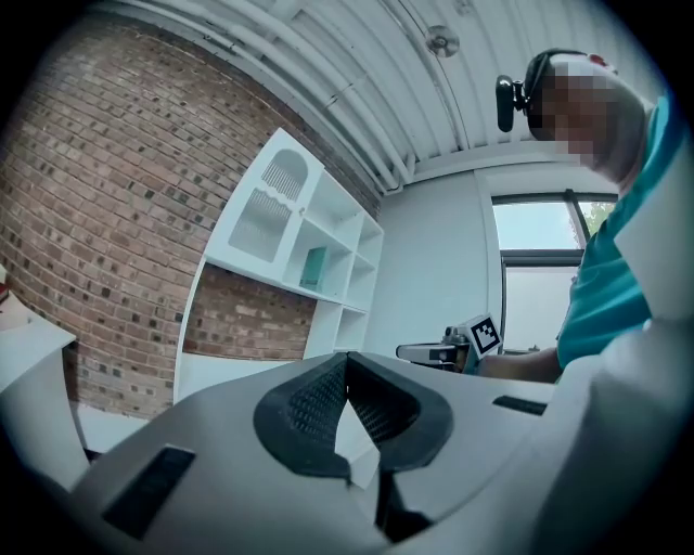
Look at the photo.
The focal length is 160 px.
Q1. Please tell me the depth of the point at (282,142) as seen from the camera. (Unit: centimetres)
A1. around 59 cm

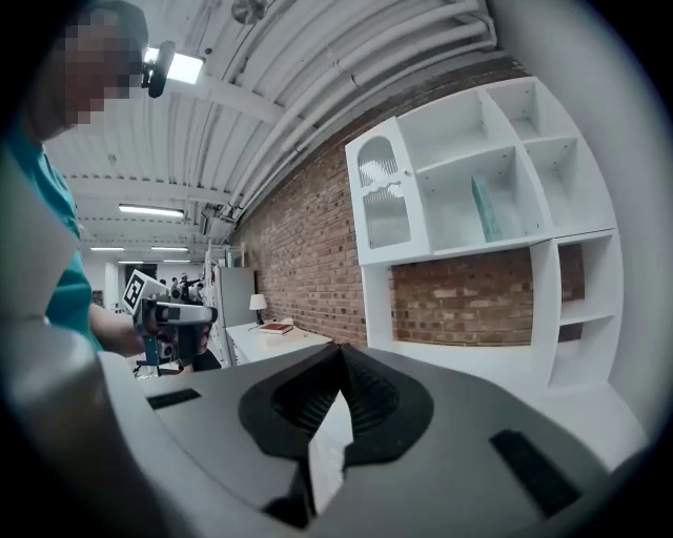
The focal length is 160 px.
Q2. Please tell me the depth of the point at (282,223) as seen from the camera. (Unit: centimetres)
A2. around 179 cm

